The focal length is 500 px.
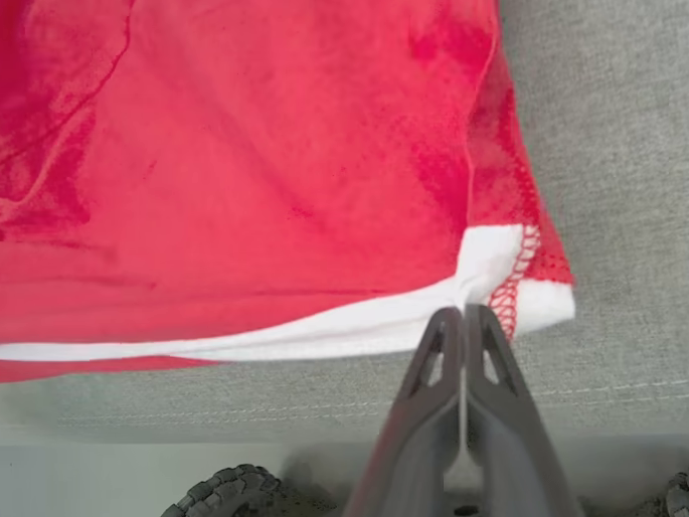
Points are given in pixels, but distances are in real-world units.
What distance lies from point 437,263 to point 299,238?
5.4 cm

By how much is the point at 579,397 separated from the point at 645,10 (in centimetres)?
11.9

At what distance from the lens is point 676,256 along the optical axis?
129 millimetres

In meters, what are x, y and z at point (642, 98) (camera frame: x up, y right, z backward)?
(0.046, 0.084, -0.130)

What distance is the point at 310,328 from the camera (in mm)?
179

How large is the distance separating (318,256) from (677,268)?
117 millimetres

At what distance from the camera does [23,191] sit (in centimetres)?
26.0

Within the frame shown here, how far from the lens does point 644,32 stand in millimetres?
129

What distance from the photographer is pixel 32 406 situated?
0.306 m

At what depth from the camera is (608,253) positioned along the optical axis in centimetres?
13.8

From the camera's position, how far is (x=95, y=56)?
240 mm

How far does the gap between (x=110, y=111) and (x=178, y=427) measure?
0.480 feet

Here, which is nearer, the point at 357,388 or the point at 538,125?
the point at 538,125

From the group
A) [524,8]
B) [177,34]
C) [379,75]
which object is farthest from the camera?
[177,34]

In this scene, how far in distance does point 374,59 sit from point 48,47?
0.543 feet

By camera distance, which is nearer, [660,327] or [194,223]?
[660,327]

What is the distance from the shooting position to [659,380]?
0.450ft

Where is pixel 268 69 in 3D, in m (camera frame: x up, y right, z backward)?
(0.067, -0.027, -0.188)

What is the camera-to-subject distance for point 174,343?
8.28 inches

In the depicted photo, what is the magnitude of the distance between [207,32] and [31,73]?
0.358ft

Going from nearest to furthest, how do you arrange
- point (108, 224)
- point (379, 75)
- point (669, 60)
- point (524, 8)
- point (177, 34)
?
1. point (669, 60)
2. point (524, 8)
3. point (379, 75)
4. point (177, 34)
5. point (108, 224)

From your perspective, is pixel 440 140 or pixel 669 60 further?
pixel 440 140

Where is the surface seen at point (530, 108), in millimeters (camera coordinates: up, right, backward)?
(46, 56, -147)
